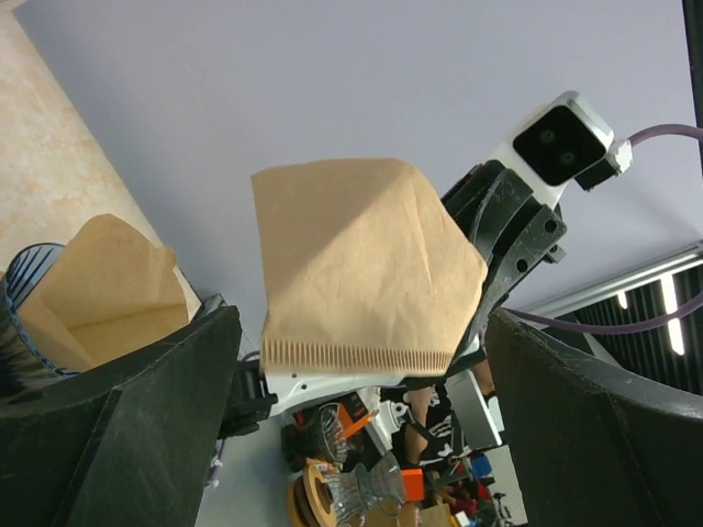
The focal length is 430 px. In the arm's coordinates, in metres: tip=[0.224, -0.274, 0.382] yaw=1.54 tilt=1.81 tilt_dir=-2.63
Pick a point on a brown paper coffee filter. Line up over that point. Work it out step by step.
Brown paper coffee filter: at (375, 277)
Spot straight below the gripper: (359, 319)
Error right in the image ~ -0.008 m (as if seen from straight overhead; perspective puts the point's pixel right of the landing spot)
Error up in the image ~ 0.010 m
Image right, in the arm's axes = (cos(yaw), sin(yaw)) = (cos(1.54), sin(1.54)) = (0.031, 1.000)
Image up, in the arm's axes = (-sin(yaw), cos(yaw)) = (-1.000, 0.031)
Move = error right * image right + error up * image up = -0.008 * (0.031, 1.000) + 0.010 * (-1.000, 0.031) = (-0.010, -0.008) m
New position = tip + move = (0.224, -0.274) + (-0.010, -0.008) = (0.214, -0.282) m
Distance to move = sqrt((-0.010)**2 + (-0.008)**2) = 0.013 m
Lined up already (within 0.02 m)? 0.013 < 0.02, so yes
